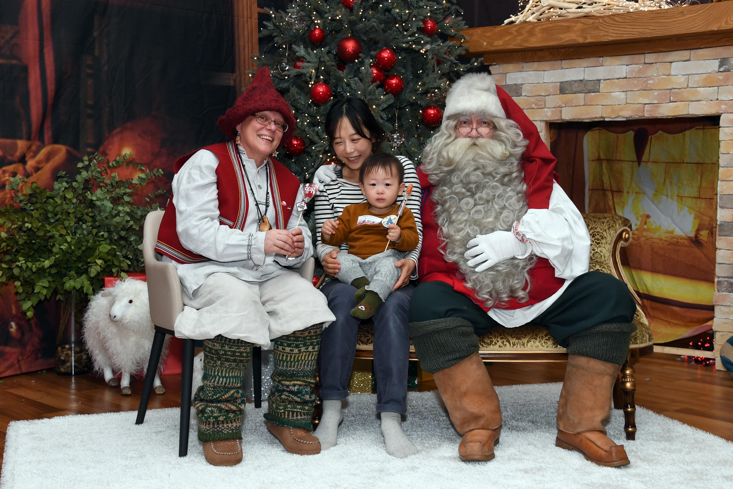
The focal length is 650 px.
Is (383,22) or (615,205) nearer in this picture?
(383,22)

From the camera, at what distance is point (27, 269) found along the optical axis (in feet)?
11.5

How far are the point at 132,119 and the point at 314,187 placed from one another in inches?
75.4

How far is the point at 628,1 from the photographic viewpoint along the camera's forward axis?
161 inches

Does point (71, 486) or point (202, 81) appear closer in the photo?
point (71, 486)

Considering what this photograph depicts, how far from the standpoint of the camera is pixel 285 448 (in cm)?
243

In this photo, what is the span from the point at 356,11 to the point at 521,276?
6.40 ft

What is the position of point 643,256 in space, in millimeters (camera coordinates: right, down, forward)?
(1900, 79, 4477)

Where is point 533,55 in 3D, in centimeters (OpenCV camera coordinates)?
(112, -127, 438)

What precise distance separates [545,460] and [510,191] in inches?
40.6

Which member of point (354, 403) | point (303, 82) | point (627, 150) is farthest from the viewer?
point (627, 150)

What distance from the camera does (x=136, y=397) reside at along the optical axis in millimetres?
3256

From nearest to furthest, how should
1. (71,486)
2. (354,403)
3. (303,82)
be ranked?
(71,486)
(354,403)
(303,82)

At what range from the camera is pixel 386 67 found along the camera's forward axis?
3650mm

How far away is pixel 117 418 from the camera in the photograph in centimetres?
283

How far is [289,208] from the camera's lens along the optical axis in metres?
2.71

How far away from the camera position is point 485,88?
2.84 metres

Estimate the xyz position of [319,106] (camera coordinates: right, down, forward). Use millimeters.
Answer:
(-260, -771, 3645)

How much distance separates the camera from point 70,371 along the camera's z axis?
372 cm

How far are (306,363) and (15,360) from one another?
2.19 meters

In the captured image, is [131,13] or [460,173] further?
[131,13]

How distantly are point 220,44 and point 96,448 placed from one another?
2.86 meters

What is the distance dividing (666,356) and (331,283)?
2.67 m
